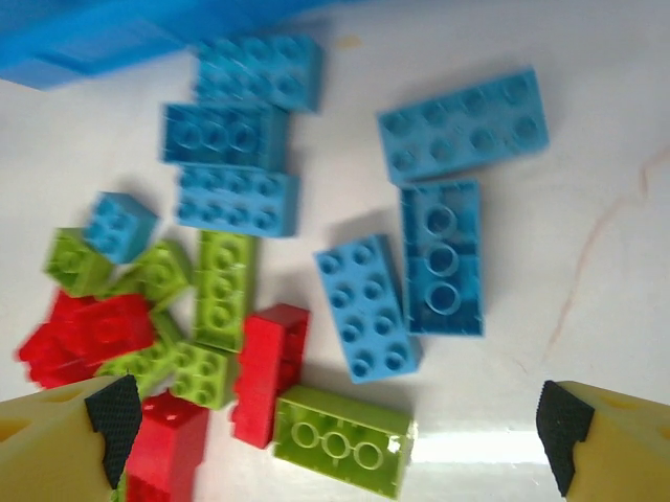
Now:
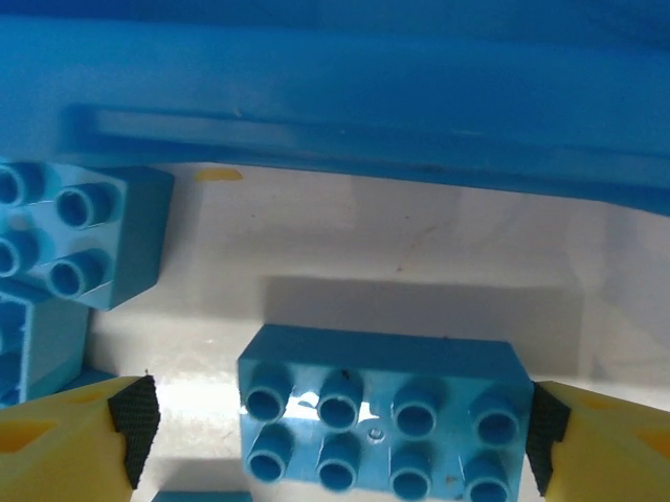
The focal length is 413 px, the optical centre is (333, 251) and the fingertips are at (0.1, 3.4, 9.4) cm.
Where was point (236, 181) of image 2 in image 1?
[358, 47]
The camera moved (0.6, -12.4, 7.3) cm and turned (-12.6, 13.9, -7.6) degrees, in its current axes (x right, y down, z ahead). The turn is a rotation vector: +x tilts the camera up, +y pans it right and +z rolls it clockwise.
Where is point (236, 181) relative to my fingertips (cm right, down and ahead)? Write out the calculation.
In image 1: (358, 47)
Lens distortion: small
Without the rotation = (358, 47) rotated by (12.6, -13.9, 7.6) degrees = (291, -85)
Disparity in y = -85 - 181 = -266 px
Pixels from centre = -85 - 251 = -336 px
Depth = (focal length × move down - pixels from centre × move ahead) / disparity = (413 × (-12.4) - (-336) × 7.3) / (-266) = (-5121.2 - (-2452.8)) / (-266) = -2668.4 / (-266) = 10.0 cm
Right of the camera = (x - centre x) × depth / focal length = (236 - 333) × 10.0 / 413 = -2.3 cm
Down from the camera = (y - centre y) × depth / focal length = (181 - 251) × 10.0 / 413 = -1.7 cm
From the fingertips = (right, down, depth) - fingertips = (-2.3, -1.7, 10.0) - (0.1, 3.4, 9.4) = (-2.4, -5.1, 0.6) cm
Between the fingers? no
